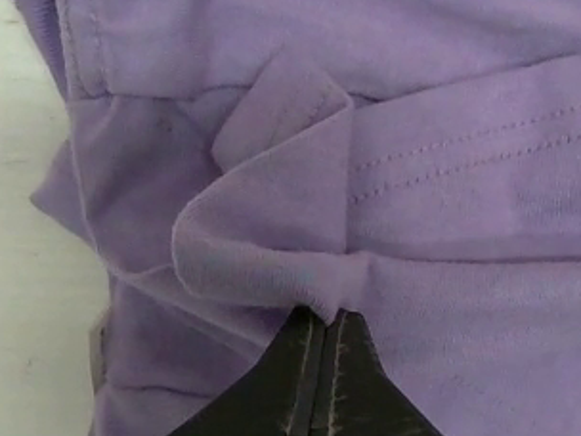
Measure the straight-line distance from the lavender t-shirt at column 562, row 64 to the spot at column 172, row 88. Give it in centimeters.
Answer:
9.4
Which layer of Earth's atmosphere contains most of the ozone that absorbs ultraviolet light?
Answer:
Most of that ozone is in the stratosphere.
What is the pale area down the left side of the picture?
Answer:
It is an off-white surface, like a tabletop, that shows beyond the edge of the material.
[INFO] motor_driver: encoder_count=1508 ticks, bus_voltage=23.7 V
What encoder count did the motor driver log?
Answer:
The motor driver logged an encoder count of 1508 ticks.
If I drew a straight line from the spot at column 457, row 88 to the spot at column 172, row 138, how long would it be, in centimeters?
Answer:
6.9
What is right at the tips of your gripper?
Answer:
A fold of purple fabric
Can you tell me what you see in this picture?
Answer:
A crumpled purple piece of fabric with stitched seams lies on a pale surface, with dark gripper fingers at a fold in it.
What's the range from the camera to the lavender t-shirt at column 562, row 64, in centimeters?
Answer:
18.1
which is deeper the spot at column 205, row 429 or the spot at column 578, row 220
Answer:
spot at column 578, row 220
